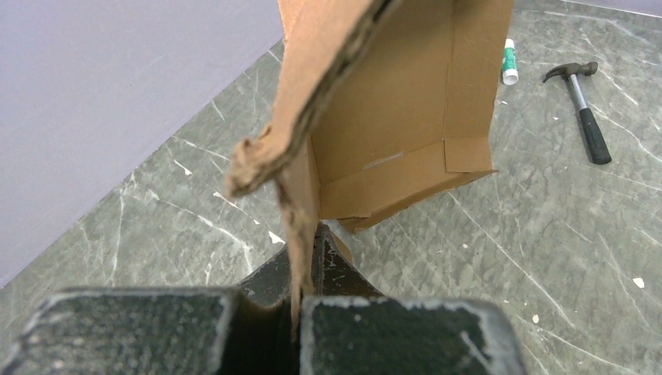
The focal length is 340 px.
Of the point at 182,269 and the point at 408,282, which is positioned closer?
the point at 408,282

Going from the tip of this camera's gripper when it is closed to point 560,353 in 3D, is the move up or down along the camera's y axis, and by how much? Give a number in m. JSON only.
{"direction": "down", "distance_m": 0.134}

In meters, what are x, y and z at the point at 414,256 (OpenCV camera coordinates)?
(0.096, 0.076, 0.383)

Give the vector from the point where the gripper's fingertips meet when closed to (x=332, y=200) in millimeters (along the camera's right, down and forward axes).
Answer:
(10, -4, 271)

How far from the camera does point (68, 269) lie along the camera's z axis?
466mm

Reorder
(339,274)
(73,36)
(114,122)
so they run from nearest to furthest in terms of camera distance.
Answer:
(339,274), (73,36), (114,122)

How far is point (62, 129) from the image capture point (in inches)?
17.75

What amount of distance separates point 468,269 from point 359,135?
0.19 metres

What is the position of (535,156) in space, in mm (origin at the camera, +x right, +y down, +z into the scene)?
(257, -41, 419)

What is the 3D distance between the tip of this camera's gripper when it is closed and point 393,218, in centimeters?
27.7

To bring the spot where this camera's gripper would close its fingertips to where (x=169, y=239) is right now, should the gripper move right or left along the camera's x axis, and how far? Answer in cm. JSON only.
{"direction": "left", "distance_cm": 21.5}

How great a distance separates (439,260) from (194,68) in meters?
0.48

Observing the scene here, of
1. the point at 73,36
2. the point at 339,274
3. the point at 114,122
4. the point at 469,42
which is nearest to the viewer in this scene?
the point at 339,274

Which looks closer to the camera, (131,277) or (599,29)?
(131,277)

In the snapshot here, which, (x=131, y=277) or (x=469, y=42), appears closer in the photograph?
(x=469, y=42)

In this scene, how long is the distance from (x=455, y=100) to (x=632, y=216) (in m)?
0.23

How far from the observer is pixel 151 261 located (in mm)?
446

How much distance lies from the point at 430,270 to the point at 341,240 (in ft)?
0.35

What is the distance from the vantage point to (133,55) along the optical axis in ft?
1.57

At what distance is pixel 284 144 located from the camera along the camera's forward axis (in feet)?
0.21

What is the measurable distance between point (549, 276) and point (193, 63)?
581 millimetres

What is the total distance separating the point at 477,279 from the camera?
1.170ft

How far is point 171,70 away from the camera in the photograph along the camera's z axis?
53.1 centimetres

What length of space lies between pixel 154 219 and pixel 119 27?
26.5cm

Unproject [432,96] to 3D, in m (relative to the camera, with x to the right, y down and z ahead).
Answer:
(0.118, -0.107, 0.388)

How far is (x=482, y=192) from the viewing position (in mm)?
408

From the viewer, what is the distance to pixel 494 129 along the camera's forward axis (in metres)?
0.45
